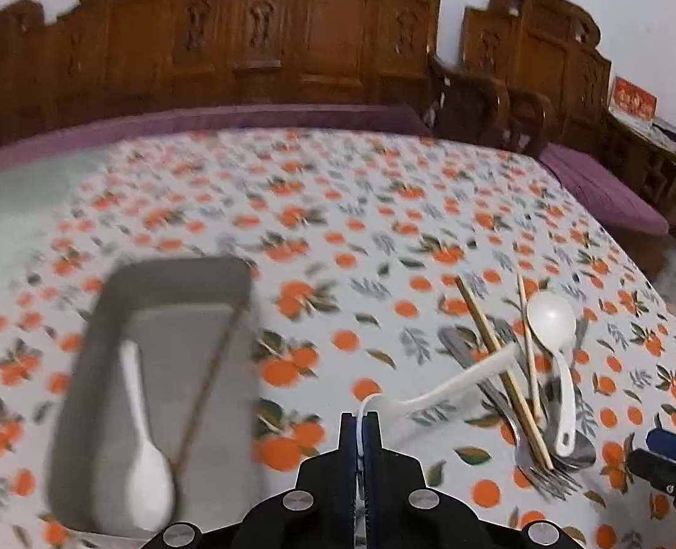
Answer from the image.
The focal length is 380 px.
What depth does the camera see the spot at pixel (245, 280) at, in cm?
29.2 cm

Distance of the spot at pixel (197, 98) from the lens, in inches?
45.5 in

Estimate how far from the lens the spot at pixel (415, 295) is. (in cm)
35.2 cm

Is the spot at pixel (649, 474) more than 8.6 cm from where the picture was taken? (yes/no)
yes

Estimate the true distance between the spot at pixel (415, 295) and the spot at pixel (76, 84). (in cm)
145.9 cm

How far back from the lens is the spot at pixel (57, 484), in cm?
14.3 cm

